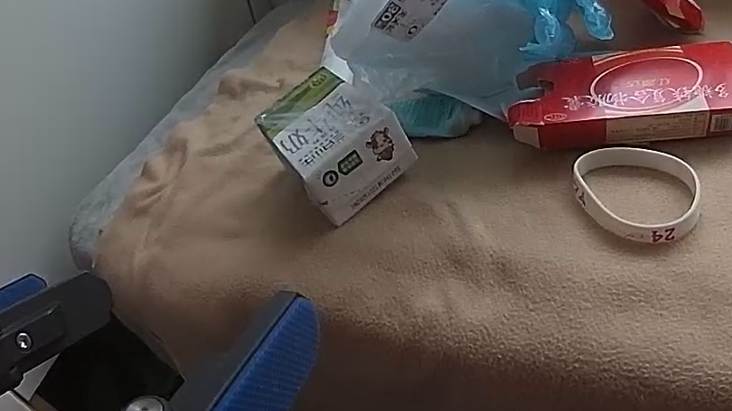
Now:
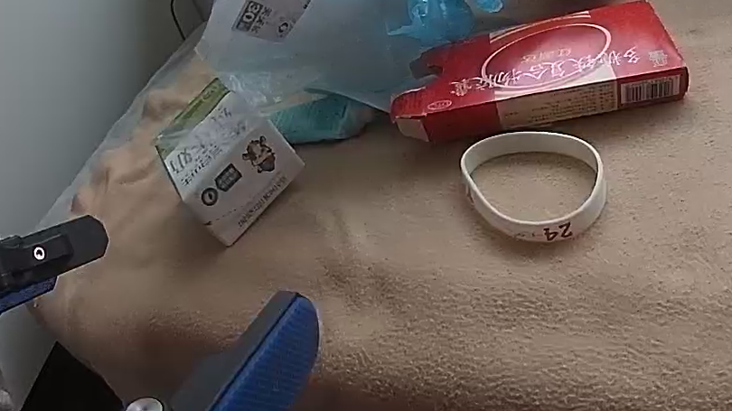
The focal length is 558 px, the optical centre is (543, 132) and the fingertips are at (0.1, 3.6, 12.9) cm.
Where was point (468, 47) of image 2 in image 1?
[574, 66]
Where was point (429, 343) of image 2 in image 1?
[550, 323]
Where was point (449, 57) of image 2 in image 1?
[557, 74]
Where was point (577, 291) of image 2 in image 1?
[679, 285]
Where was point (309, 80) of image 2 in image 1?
[425, 81]
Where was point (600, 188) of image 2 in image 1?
[698, 202]
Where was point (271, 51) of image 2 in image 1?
[398, 51]
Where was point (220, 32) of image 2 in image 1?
[358, 27]
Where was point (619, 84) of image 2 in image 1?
[711, 114]
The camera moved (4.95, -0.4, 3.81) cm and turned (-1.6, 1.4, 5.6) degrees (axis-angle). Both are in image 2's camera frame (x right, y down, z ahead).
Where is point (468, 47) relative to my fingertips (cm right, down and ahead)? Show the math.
Same point in image 1: (574, 66)
Lens distortion: small
Without the rotation = (574, 66) rotated by (1.6, -1.4, -5.6) degrees = (553, 48)
Shift in x = 553 - 468 = 85 px
Pixels from centre = 553 - 543 = 10 px
Depth = (focal length · move right - pixels from centre · move ahead) / shift = (558 · 4.95 - 10 · 3.81) / 85 = (2762.1 - 38.1) / 85 = 2724 / 85 = 32.0 cm
Right of the camera = (x - centre x) · depth / focal length = (468 - 543) · 32.0 / 558 = -4.3 cm
Down from the camera = (y - centre y) · depth / focal length = (47 - 132) · 32.0 / 558 = -4.9 cm
From the fingertips = (right, down, depth) - fingertips = (-4.3, -4.9, 32.0) - (0.1, 3.6, 12.9) = (-4.4, -8.5, 19.1) cm
Would closing now pinch that exact spot? no
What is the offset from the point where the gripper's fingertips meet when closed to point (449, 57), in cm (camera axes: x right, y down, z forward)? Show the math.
Same point in image 1: (557, 74)
Lens distortion: small
Without the rotation = (557, 74) rotated by (1.6, -1.4, -5.6) degrees = (537, 58)
Shift in x = 537 - 449 = 88 px
Pixels from centre = 537 - 543 = -6 px
Depth = (focal length · move right - pixels from centre · move ahead) / shift = (558 · 4.95 - (-6) · 3.81) / 88 = (2762.1 - (-22.86)) / 88 = 2784.96 / 88 = 31.6 cm
Right of the camera = (x - centre x) · depth / focal length = (449 - 543) · 31.6 / 558 = -5.3 cm
Down from the camera = (y - centre y) · depth / focal length = (57 - 132) · 31.6 / 558 = -4.2 cm
From the fingertips = (right, down, depth) - fingertips = (-5.3, -4.2, 31.6) - (0.1, 3.6, 12.9) = (-5.4, -7.8, 18.7) cm
Would closing now pinch that exact spot? no
